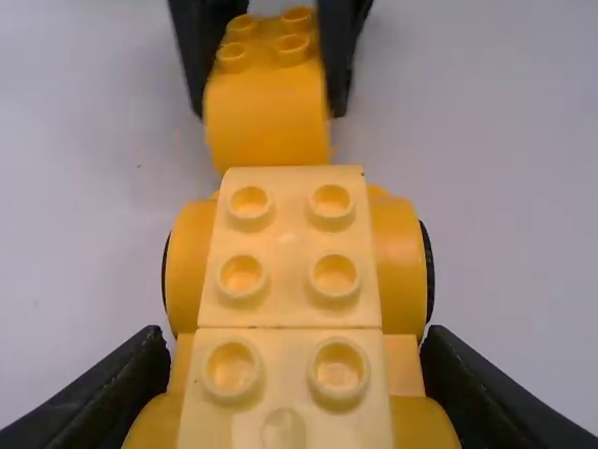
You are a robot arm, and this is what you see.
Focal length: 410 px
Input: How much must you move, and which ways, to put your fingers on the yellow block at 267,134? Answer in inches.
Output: 0.3 left, then 1.6 up, then 1.4 forward
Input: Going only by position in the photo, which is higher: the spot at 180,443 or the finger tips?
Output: the finger tips
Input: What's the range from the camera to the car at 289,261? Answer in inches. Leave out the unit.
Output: 3.1
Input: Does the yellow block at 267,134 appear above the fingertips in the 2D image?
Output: yes
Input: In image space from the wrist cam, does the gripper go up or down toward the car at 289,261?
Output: up
